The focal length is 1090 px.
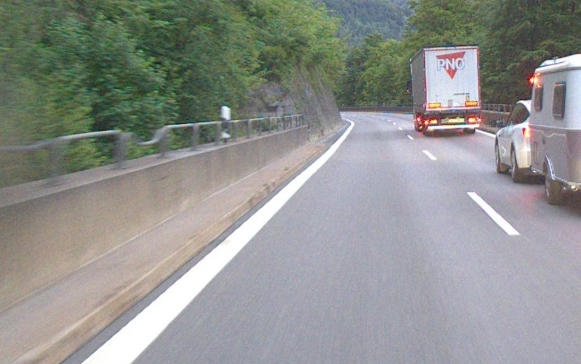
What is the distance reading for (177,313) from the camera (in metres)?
8.43

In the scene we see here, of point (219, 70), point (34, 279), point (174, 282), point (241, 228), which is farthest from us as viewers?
point (219, 70)

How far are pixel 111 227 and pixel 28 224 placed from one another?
2541 millimetres

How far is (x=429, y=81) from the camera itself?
159 ft

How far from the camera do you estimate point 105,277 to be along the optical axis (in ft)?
30.6

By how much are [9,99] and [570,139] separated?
19535mm

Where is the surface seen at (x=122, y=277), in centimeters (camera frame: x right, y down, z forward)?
(-138, 74, 928)

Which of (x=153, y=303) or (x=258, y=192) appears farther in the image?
(x=258, y=192)

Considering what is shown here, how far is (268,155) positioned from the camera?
26.6 m

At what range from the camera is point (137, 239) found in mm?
11942

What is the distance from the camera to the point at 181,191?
48.6 ft

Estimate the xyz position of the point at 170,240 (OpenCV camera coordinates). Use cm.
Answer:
(-125, 58, 1177)

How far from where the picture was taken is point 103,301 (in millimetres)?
8179

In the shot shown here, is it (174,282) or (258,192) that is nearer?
(174,282)

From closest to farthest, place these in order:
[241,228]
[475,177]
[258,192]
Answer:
[241,228]
[258,192]
[475,177]

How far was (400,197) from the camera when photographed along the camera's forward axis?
1844 cm

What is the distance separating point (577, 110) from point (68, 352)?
30.8ft

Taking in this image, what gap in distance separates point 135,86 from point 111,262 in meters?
21.6

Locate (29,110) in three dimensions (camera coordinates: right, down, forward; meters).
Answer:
(-6.33, -1.67, 27.38)

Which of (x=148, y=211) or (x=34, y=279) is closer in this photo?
(x=34, y=279)

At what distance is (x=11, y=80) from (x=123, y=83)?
135 inches

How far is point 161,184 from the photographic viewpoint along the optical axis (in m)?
13.4

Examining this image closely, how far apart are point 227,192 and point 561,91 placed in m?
5.77
